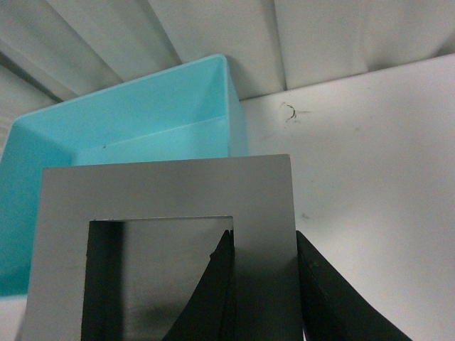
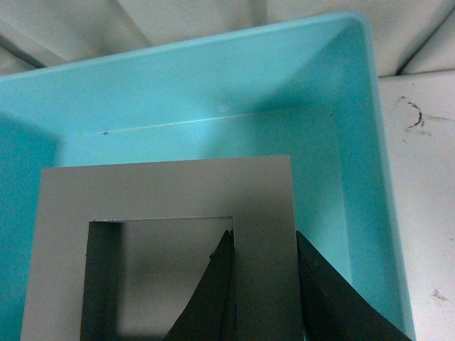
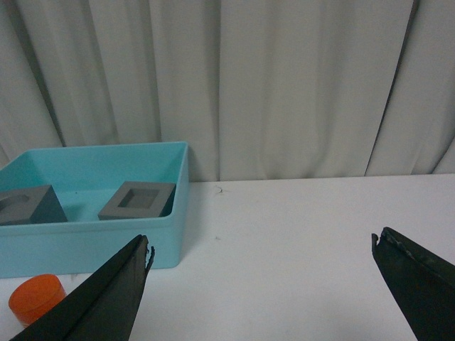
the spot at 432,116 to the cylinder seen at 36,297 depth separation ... 241 mm.
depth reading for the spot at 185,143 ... 556 mm.
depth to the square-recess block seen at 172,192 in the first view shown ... 93 mm.
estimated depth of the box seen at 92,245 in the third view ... 379 mm.
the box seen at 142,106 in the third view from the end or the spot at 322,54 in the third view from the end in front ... The spot at 322,54 in the third view from the end.
